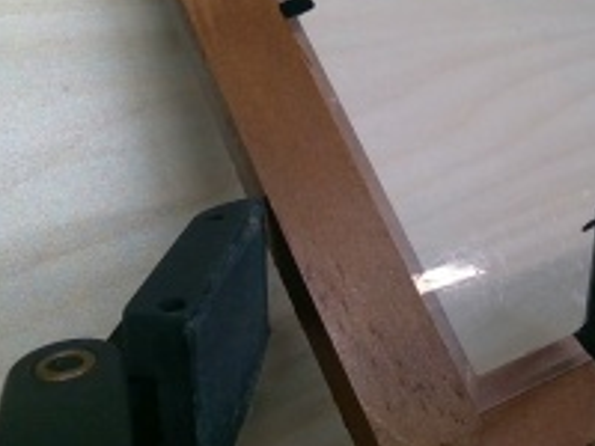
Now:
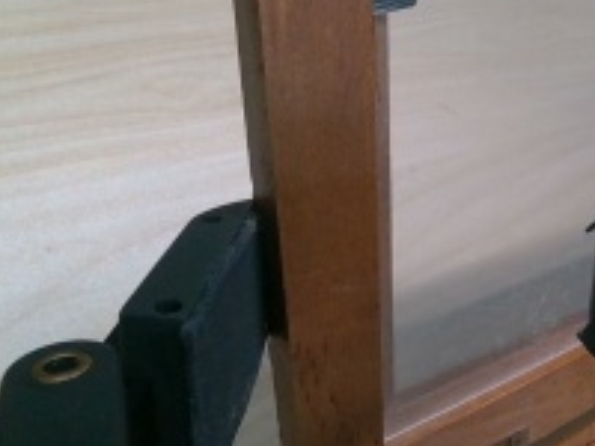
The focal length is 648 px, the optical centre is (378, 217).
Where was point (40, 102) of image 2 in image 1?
out of view
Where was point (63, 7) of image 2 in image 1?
out of view
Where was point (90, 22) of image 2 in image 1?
out of view
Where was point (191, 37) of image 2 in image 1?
out of view
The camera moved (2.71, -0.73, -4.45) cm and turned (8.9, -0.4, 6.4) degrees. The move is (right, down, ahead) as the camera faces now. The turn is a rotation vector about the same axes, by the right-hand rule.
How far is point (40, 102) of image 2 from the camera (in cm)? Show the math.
In image 1: out of view, so can't triangulate
Estimated depth ~ 19.5 cm
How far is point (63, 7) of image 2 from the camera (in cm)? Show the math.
In image 1: out of view, so can't triangulate
Estimated depth ~ 21.5 cm
